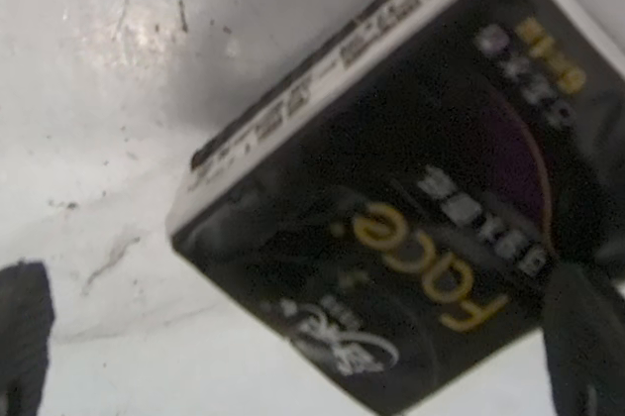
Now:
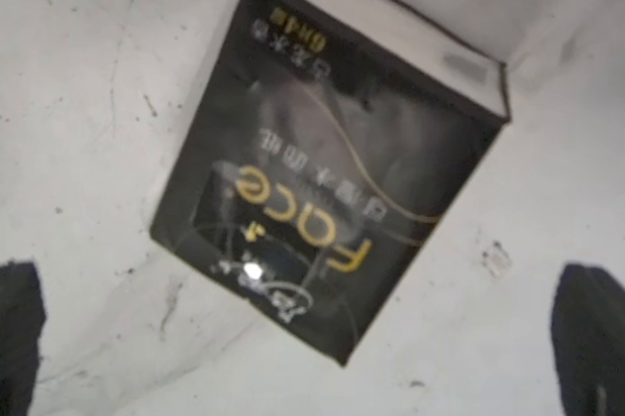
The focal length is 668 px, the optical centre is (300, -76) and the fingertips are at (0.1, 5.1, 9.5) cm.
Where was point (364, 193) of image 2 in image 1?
[529, 246]
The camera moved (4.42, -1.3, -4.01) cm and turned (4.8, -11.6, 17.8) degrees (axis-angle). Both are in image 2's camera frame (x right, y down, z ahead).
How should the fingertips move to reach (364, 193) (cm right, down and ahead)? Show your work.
In image 1: (529, 246)
Lens distortion: small
Without the rotation = (529, 246) rotated by (-4.8, 11.6, -17.8) degrees = (823, 236)
Parallax in x = 823 - 364 = 459 px
Pixels from centre = 823 - 300 = 523 px
Depth = (focal length * move right - pixels from centre * move ahead) / parallax = (668 * 4.42 - 523 * (-4.01)) / 459 = (2952.56 - (-2097.23)) / 459 = 5049.79 / 459 = 11.0 cm
Right of the camera ≈ 1.1 cm
Down from the camera ≈ 4.1 cm
From the fingertips = (right, down, depth) - fingertips = (1.1, 4.1, 11.0) - (0.1, 5.1, 9.5) = (1.0, -1.0, 1.5) cm
Between the fingers? no
